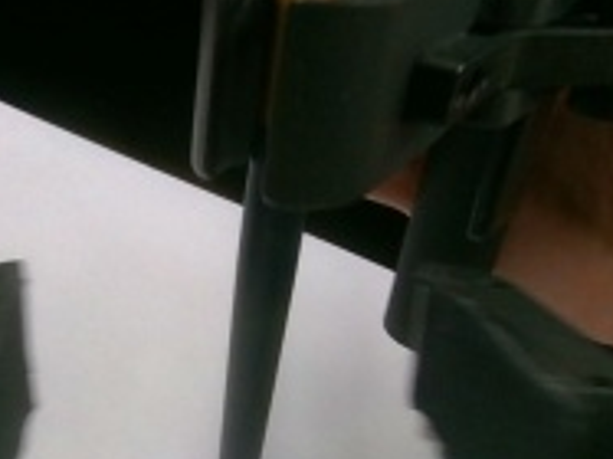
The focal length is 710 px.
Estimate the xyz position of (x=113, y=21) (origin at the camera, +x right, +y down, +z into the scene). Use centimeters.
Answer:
(-22.7, -24.6, 82.2)

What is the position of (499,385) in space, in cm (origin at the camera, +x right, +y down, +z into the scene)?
(2.0, 1.7, 8.2)

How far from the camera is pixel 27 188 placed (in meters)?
0.40

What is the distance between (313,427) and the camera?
0.34 metres

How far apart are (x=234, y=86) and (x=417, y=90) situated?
0.02 meters

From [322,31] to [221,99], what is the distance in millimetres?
14

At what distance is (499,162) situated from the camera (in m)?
0.18

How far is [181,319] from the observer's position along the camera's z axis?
1.187 ft

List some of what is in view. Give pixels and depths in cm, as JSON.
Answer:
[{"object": "slim brush", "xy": [257, 319], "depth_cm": 10.0}]

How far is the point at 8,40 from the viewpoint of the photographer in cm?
87.0

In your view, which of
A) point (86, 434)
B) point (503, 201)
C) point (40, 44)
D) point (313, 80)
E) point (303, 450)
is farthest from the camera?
point (40, 44)

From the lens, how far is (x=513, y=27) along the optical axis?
10.6cm

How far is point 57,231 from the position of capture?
0.38 meters

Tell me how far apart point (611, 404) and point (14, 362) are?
0.215 ft

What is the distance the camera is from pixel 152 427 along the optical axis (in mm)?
290

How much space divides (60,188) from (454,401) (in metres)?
0.37

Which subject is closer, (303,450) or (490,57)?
(490,57)

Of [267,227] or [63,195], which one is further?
[63,195]
